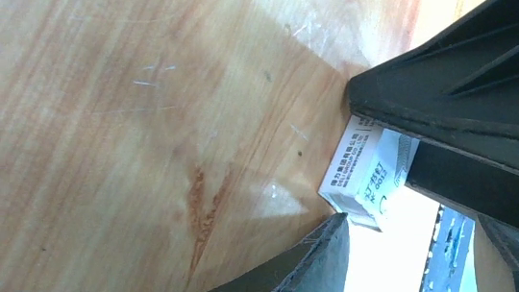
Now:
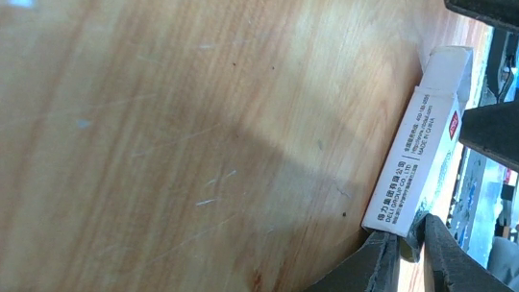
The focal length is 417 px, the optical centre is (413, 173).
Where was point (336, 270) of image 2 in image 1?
on the gripper
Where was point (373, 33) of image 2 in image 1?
out of view
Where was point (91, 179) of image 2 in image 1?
[32, 22]
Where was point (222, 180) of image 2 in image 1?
[160, 70]
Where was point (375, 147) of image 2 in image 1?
[335, 102]
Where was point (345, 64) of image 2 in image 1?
[294, 12]
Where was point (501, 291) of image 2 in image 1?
on the gripper
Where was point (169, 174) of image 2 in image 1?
[107, 45]
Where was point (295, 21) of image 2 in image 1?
out of view
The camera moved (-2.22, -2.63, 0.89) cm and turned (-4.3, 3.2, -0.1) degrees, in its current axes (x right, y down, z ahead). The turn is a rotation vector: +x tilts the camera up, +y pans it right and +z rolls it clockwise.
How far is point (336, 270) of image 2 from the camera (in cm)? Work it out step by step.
Same point in image 1: it moves with the camera, so can't triangulate
Depth by eye ≈ 9.2 cm
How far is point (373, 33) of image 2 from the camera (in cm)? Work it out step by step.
Same point in image 1: out of view, so can't triangulate
Depth by eye ≈ 10.9 cm
